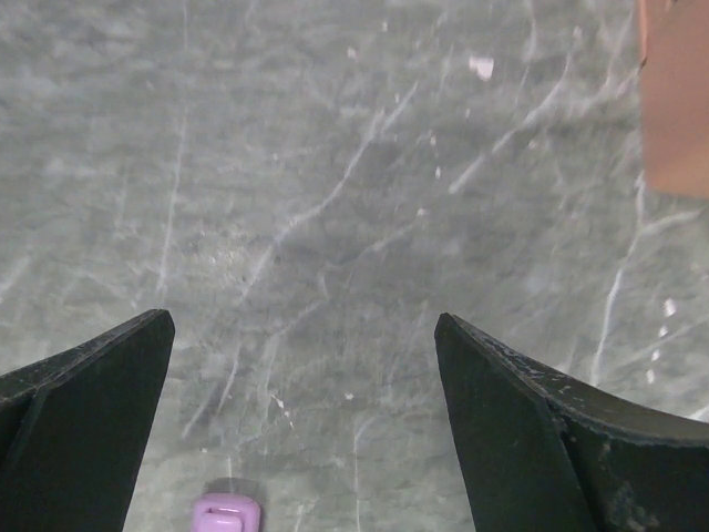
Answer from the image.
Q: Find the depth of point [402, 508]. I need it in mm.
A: 176
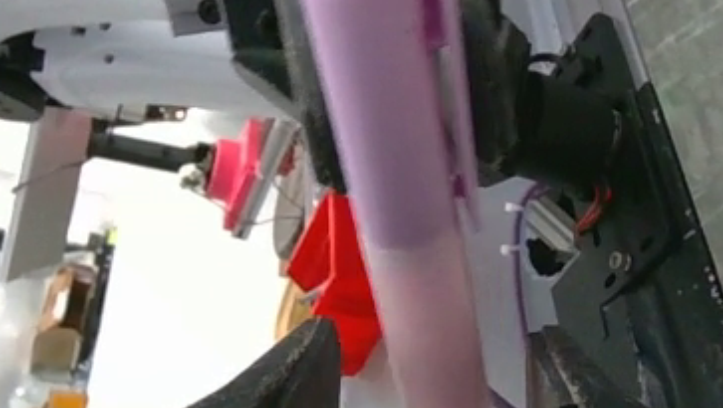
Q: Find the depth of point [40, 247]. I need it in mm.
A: 1092
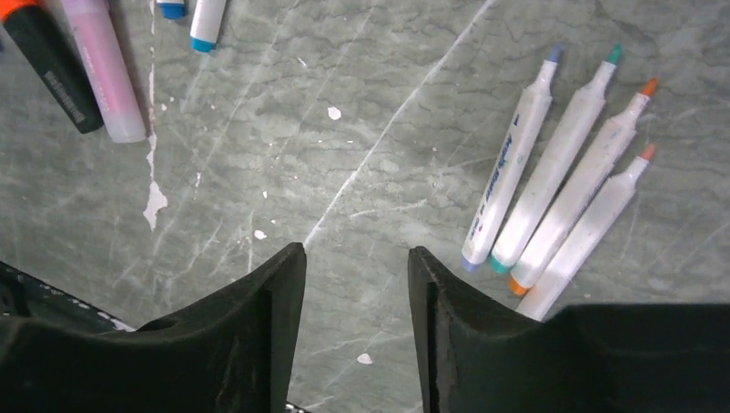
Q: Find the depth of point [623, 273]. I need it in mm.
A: 189
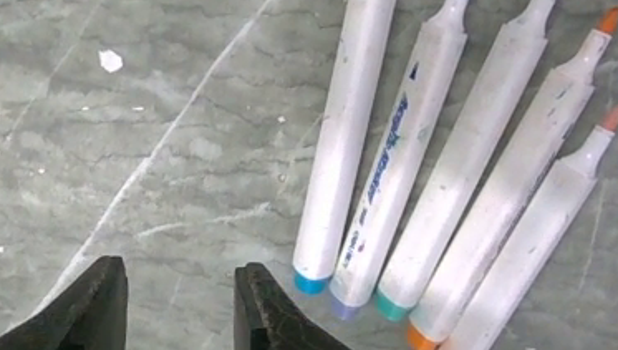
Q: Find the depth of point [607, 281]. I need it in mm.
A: 230
